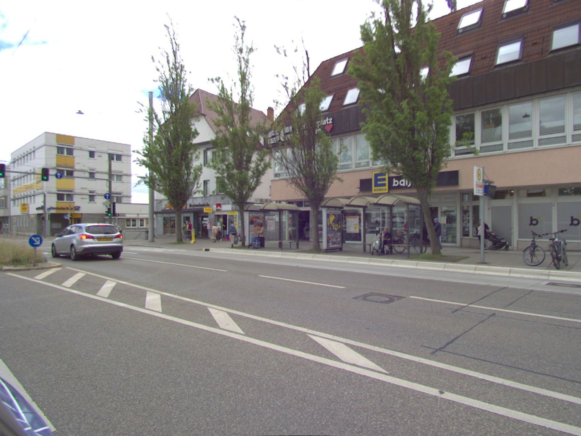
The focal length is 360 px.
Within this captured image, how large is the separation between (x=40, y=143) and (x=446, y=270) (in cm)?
6306

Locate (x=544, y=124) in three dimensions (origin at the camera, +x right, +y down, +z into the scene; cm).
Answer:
(1168, -416, 1635)

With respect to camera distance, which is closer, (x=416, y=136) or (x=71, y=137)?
(x=416, y=136)

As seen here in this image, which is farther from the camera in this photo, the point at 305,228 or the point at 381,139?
the point at 305,228

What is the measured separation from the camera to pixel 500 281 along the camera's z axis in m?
9.34

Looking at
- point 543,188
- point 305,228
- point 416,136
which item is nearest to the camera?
point 416,136

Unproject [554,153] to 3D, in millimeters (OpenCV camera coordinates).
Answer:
(11743, -2770, 15811)

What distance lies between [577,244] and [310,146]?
13169mm

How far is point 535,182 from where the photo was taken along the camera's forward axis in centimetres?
1632

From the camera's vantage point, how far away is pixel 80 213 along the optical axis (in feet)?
187

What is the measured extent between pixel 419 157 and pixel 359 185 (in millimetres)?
9008

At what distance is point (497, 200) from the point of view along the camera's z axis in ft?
60.6

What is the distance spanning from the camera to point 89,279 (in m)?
9.61

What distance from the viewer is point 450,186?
18.9 m

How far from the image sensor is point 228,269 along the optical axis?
11.9m

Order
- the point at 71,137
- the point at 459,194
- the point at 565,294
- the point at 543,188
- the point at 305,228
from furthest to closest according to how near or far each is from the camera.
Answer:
1. the point at 71,137
2. the point at 305,228
3. the point at 459,194
4. the point at 543,188
5. the point at 565,294

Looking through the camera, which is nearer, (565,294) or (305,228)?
(565,294)

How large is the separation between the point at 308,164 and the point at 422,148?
6502 mm

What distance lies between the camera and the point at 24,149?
208 ft

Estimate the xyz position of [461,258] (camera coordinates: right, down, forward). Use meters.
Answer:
(6.91, 1.61, 14.46)

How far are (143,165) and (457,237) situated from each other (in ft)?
75.8

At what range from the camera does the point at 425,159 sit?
14.1 m

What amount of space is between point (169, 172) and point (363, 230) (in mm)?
18237
